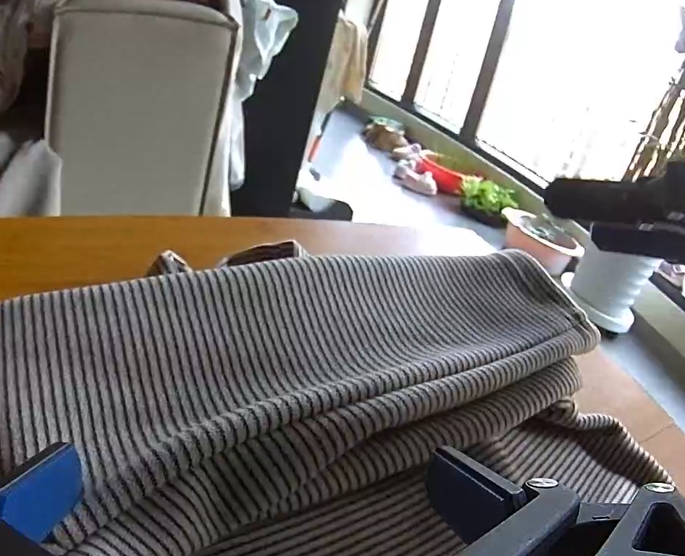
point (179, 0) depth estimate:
69.9 centimetres
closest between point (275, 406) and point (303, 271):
point (275, 406)
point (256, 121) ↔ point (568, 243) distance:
142.8 centimetres
